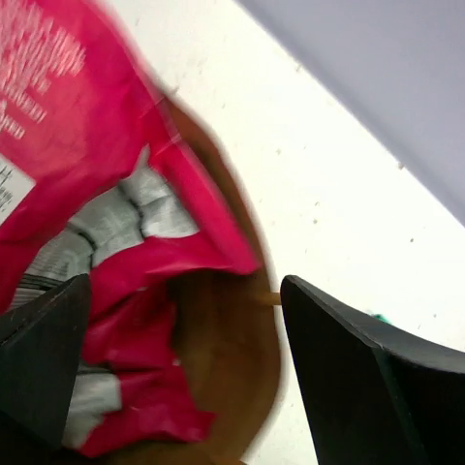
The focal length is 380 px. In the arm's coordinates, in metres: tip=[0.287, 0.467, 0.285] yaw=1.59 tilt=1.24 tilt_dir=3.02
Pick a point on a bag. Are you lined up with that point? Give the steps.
Bag: at (227, 348)
Where the gripper would land if it went straight down: (158, 299)
Gap right in the picture ~ 0.038 m
Gap up in the picture ~ -0.022 m
Picture right, in the arm's axes = (cos(yaw), sin(yaw)) = (cos(1.59), sin(1.59)) = (-0.019, 1.000)
Picture up, in the arm's axes = (-sin(yaw), cos(yaw)) = (-1.000, -0.019)
Move = gap right * picture right + gap up * picture up = 0.038 * (-0.019, 1.000) + (-0.022) * (-1.000, -0.019) = (0.021, 0.038) m
Target = tip + move = (0.287, 0.467) + (0.021, 0.038) = (0.308, 0.505) m
Length of the move = sqrt(0.021**2 + 0.038**2) = 0.043 m
Lined up (within 0.02 m)? 0.043 >= 0.02, so no
